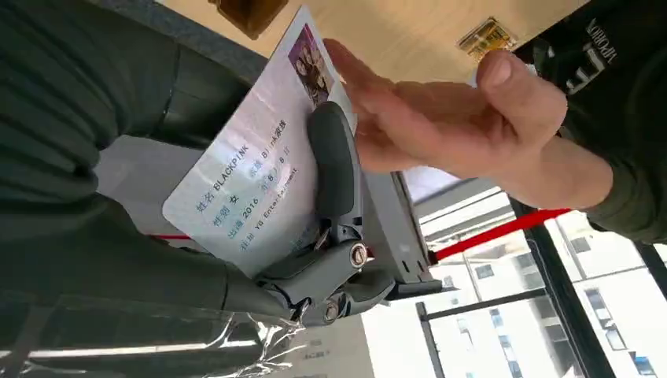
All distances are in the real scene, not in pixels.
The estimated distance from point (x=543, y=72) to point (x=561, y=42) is 7.2 cm.
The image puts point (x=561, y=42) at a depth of 70.9 cm.
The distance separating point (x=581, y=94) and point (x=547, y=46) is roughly 14.5 cm.
